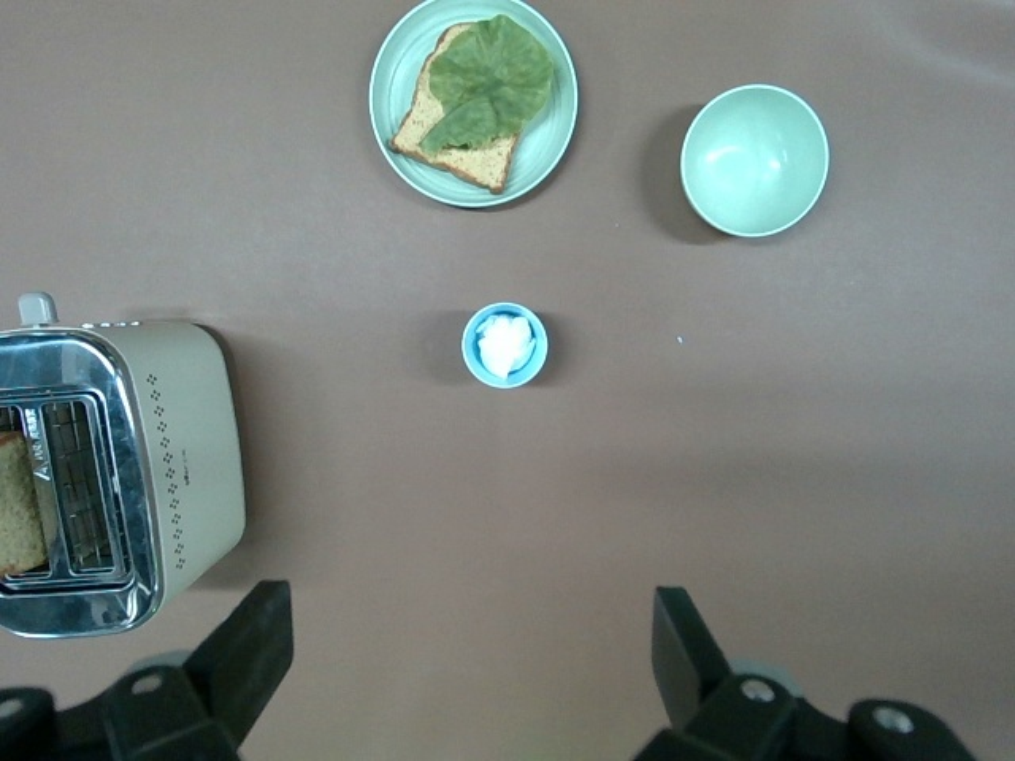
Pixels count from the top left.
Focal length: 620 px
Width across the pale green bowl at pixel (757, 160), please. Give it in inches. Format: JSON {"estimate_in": 5.3}
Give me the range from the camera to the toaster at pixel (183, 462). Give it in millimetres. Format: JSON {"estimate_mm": 535}
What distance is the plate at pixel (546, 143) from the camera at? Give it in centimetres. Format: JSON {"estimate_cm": 60.4}
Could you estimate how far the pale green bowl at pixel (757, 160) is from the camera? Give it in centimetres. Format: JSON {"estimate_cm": 60.0}
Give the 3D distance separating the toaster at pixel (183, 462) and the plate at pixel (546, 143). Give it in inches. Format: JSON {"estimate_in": 17.7}
